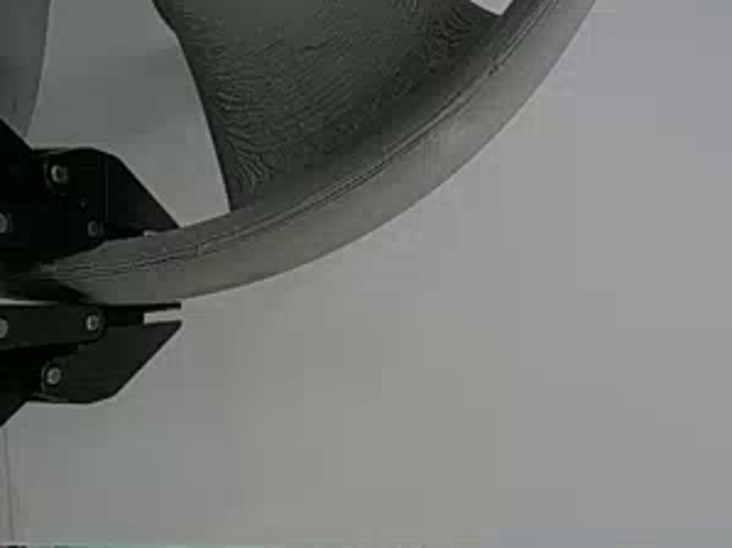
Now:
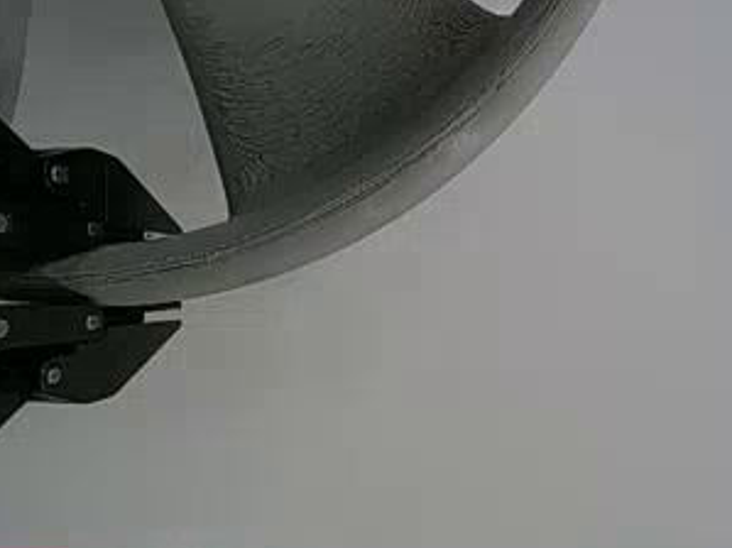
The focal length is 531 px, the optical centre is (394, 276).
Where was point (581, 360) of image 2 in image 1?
[555, 375]
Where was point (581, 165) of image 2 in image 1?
[550, 206]
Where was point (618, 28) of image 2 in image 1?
[579, 87]
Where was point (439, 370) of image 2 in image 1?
[433, 385]
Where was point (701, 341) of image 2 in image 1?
[659, 356]
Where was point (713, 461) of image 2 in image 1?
[673, 460]
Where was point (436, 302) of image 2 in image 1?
[429, 327]
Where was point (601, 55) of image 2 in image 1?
[565, 110]
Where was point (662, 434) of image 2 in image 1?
[627, 437]
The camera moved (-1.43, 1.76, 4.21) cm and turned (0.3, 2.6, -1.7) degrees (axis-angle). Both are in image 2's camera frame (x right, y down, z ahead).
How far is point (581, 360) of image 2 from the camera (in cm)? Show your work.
Match in image 1: (555, 375)
Lens distortion: small
Without the rotation = (555, 375) rotated by (-0.3, -2.6, 1.7) degrees = (526, 381)
Disparity in x = 526 - 581 = -55 px
Pixels from centre = 526 - 394 = 132 px
Depth = (focal length * move right - pixels from centre * move ahead) / disparity = (531 * (-1.43) - 132 * 4.21) / (-55) = (-759.33 - 555.72) / (-55) = -1315.05 / (-55) = 23.9 cm
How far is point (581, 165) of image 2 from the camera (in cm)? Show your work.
Match in image 1: (550, 206)
Lens distortion: small
Without the rotation = (550, 206) rotated by (-0.3, -2.6, 1.7) degrees = (526, 214)
Disparity in x = 526 - 581 = -55 px
Pixels from centre = 526 - 394 = 132 px
Depth = (focal length * move right - pixels from centre * move ahead) / disparity = (531 * (-1.43) - 132 * 4.21) / (-55) = (-759.33 - 555.72) / (-55) = -1315.05 / (-55) = 23.9 cm
